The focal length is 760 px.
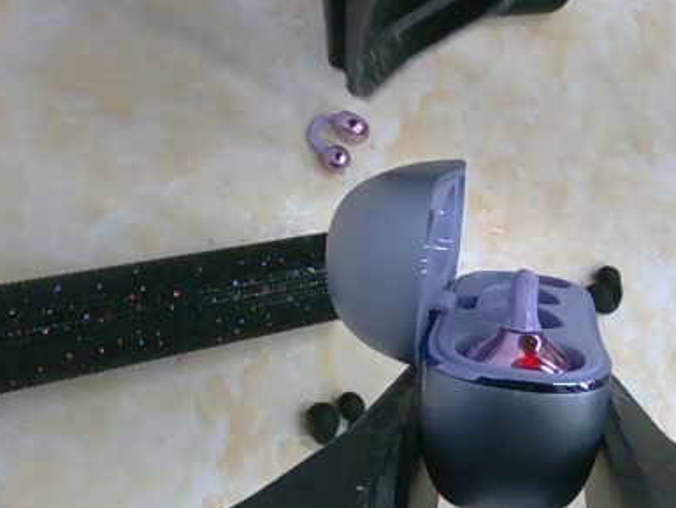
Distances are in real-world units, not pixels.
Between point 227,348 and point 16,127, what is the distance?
0.123 metres

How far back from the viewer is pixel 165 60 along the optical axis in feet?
1.219

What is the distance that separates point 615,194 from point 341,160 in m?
0.163

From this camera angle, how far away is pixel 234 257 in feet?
1.057

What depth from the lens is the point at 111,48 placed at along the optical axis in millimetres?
367

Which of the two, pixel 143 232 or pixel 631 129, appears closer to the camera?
pixel 143 232

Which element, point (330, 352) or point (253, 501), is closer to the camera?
point (253, 501)

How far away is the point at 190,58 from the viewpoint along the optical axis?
375mm

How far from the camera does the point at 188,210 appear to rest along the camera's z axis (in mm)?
356

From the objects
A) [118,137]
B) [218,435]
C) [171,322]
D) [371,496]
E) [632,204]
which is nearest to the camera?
[371,496]

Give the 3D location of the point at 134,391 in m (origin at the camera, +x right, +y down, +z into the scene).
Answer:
(-0.080, 0.056, 0.330)

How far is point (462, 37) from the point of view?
41.9 cm

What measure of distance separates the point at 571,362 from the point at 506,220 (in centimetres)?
29.9

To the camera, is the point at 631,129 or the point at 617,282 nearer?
the point at 617,282

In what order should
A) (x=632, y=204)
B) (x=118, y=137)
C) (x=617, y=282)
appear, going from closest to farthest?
(x=118, y=137) → (x=617, y=282) → (x=632, y=204)

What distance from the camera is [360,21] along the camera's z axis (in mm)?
295

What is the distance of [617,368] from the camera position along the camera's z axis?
392 millimetres

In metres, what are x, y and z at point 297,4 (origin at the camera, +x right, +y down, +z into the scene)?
(-0.018, -0.124, 0.397)

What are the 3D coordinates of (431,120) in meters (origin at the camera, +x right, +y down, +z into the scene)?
(0.050, -0.070, 0.401)

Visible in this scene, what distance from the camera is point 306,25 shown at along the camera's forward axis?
15.57 inches

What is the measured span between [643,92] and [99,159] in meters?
0.306

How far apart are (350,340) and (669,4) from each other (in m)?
0.314

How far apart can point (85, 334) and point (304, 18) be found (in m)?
0.192
